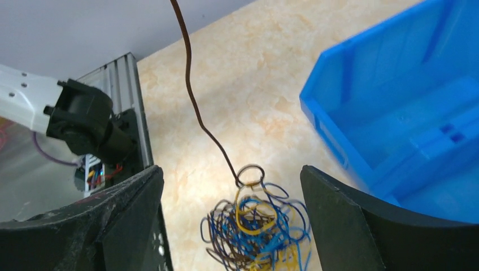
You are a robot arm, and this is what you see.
What is the distance that the fingertips are from the blue bin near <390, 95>?
A) 34 mm
B) 315 mm
C) 150 mm
D) 72 mm
B) 315 mm
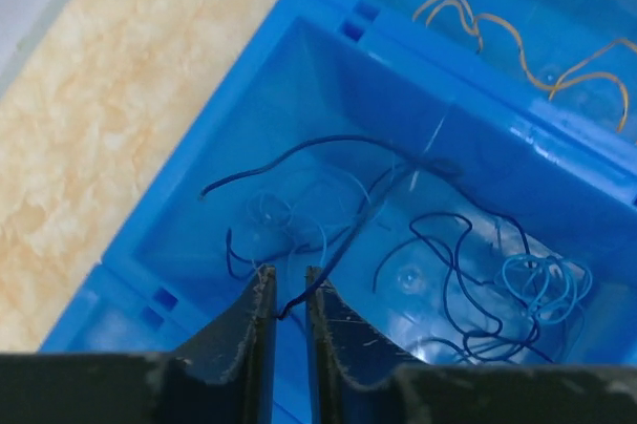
What is the distance that the fingertips are from the blue bin near <327, 78>?
A) 286 mm
B) 137 mm
C) 32 mm
D) 66 mm
B) 137 mm
